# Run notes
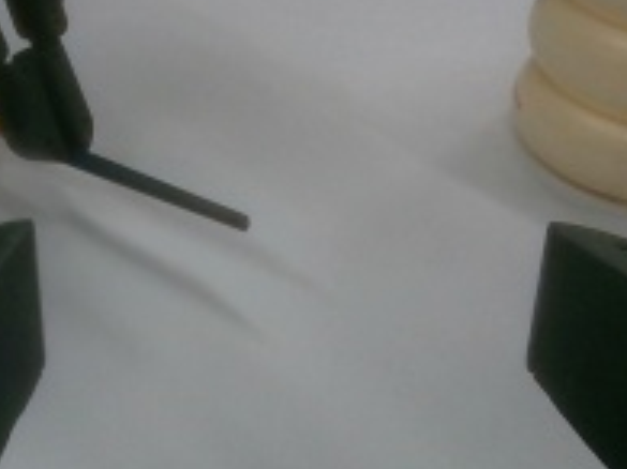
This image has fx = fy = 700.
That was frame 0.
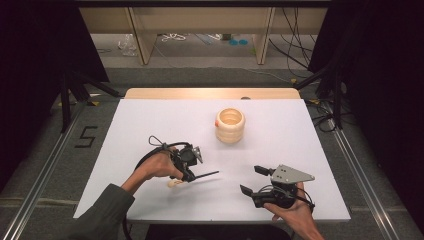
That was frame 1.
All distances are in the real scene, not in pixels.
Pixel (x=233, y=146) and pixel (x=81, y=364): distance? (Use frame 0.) 12.5cm
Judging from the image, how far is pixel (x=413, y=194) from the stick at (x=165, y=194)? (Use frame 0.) 9.5cm
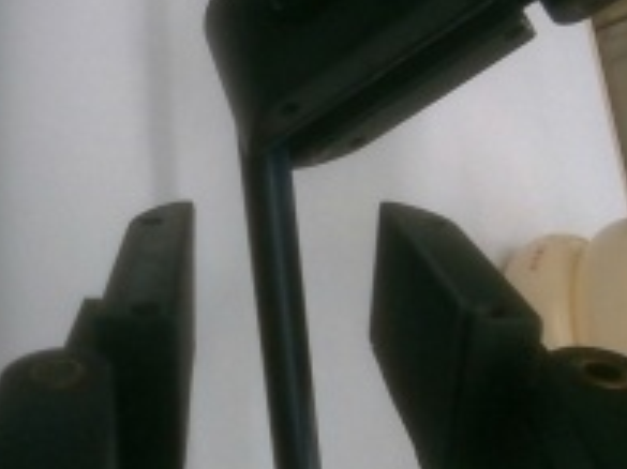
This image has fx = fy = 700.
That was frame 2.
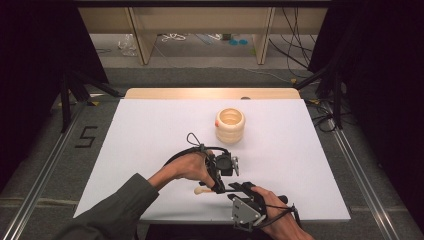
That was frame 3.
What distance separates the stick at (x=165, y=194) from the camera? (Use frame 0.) 25.4cm
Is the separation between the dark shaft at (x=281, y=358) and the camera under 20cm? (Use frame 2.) yes
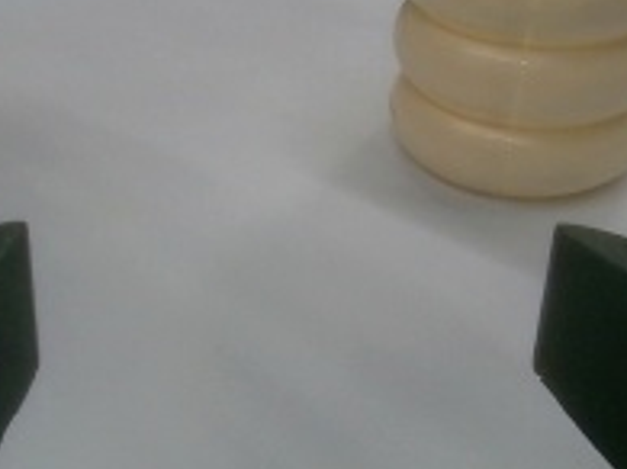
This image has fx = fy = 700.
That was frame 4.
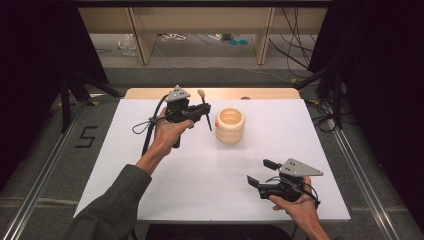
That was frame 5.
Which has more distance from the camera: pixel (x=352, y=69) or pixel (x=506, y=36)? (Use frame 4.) pixel (x=352, y=69)
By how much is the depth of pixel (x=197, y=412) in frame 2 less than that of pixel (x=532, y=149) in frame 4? 9.6cm
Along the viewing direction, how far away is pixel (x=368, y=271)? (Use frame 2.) 23.7cm
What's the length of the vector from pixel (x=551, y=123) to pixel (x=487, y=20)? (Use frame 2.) 34.5cm
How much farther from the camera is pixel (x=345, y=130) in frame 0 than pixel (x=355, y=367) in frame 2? 8.7cm
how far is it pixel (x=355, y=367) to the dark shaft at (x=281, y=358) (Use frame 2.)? 12.3cm
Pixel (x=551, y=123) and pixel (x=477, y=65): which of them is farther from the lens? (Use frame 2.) pixel (x=551, y=123)
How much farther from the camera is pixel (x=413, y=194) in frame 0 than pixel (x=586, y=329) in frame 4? 18.2cm
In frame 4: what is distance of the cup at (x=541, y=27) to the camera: 23.2cm
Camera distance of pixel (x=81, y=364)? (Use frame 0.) 20.9cm
